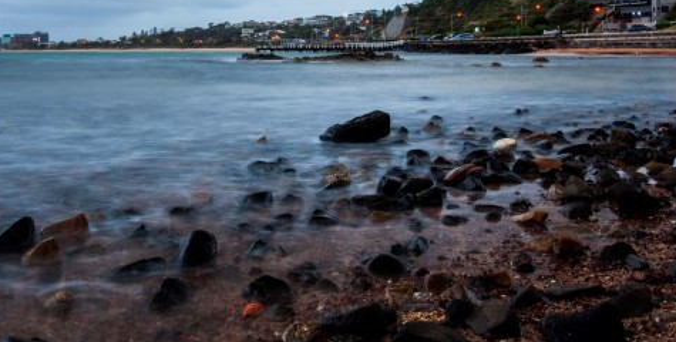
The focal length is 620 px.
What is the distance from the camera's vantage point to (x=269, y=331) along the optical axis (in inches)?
130

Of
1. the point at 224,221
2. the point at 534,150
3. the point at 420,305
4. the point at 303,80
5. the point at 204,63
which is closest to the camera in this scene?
the point at 420,305

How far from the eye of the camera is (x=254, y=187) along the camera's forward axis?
6981mm

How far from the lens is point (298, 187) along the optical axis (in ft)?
22.8

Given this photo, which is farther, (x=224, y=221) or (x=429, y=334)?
(x=224, y=221)

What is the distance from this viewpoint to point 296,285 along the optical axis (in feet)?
13.0

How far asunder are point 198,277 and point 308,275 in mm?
750

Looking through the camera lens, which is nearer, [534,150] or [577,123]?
[534,150]

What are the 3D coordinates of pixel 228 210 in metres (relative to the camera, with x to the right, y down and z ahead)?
(-1.07, 0.38, 5.99)

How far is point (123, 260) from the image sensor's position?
14.9ft

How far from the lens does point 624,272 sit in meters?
4.06

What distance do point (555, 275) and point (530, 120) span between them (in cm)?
1001

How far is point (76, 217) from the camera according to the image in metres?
5.34

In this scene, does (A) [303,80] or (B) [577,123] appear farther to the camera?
(A) [303,80]

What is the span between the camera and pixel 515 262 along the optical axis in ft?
14.1

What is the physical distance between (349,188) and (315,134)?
5113mm

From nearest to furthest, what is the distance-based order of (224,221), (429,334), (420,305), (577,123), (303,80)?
(429,334) → (420,305) → (224,221) → (577,123) → (303,80)

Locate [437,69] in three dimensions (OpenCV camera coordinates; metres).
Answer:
(7.01, -7.22, 43.64)

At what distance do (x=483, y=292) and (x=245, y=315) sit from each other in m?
1.41

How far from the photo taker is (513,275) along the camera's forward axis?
409 centimetres

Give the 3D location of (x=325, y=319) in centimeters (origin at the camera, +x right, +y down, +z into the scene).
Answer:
(-7, 77, 326)

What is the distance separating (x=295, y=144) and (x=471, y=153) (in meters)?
3.27

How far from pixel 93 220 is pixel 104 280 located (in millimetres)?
1736
